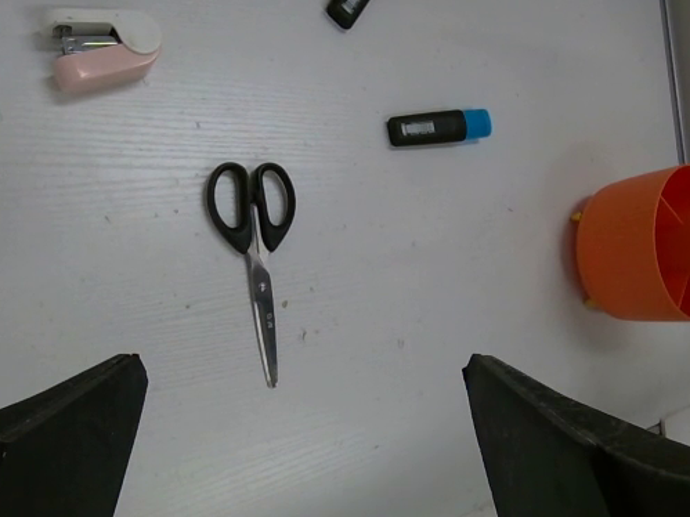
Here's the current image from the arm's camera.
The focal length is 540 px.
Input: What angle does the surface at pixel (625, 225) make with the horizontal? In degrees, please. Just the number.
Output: 86
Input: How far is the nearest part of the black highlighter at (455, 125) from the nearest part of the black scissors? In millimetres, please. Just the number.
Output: 106
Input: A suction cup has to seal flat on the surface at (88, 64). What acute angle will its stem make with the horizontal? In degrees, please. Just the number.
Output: 83
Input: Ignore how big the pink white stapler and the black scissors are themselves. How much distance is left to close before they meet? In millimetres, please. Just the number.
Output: 71
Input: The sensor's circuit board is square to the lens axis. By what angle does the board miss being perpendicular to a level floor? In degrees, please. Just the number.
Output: 57
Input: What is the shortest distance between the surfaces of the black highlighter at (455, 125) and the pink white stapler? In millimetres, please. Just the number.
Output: 184
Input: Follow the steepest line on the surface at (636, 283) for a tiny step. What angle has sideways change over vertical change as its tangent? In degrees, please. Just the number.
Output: 3
